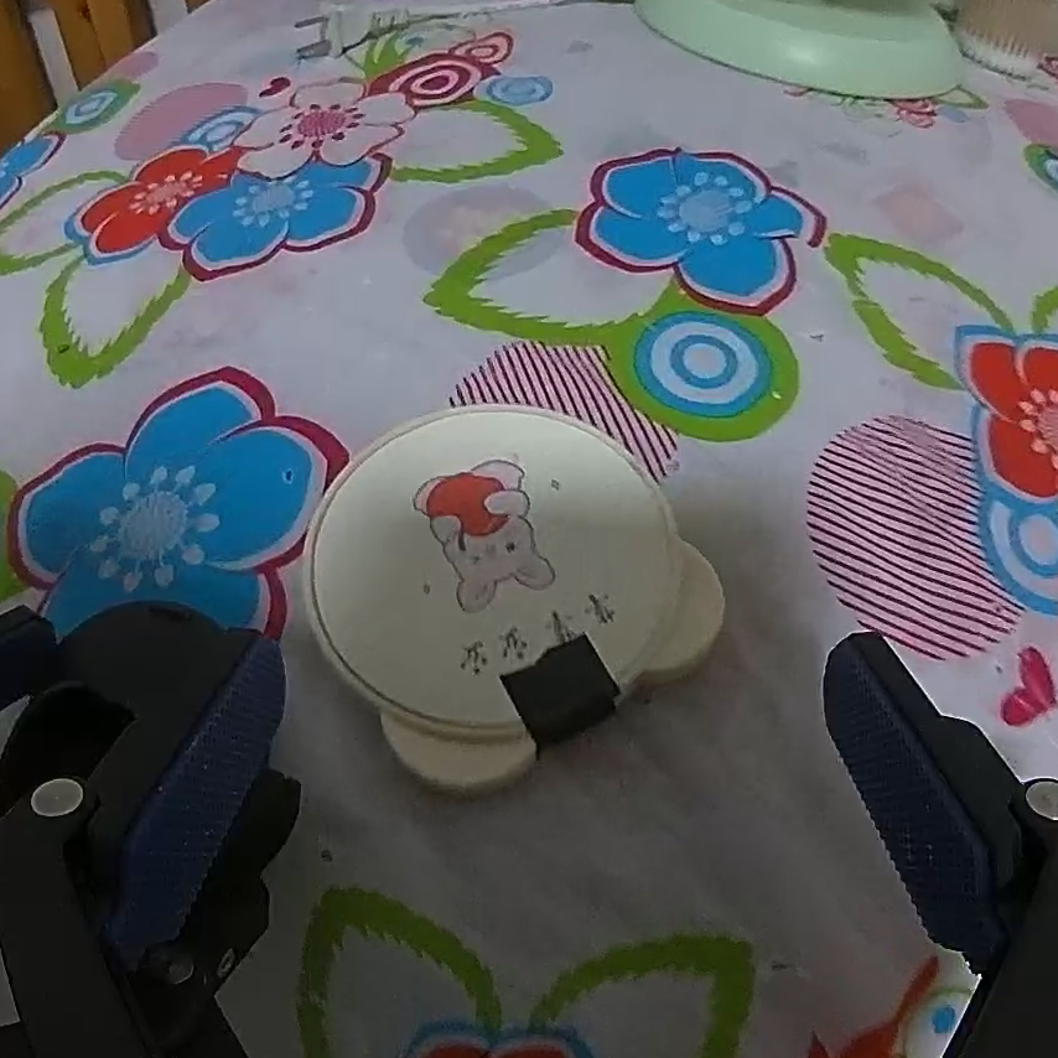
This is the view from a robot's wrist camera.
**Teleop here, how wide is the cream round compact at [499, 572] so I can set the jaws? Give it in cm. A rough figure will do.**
7 centimeters

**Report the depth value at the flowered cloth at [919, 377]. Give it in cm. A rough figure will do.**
19 centimeters

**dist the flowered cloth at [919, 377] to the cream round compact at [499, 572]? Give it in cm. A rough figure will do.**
12 centimeters

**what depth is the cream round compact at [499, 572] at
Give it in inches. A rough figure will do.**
6 inches

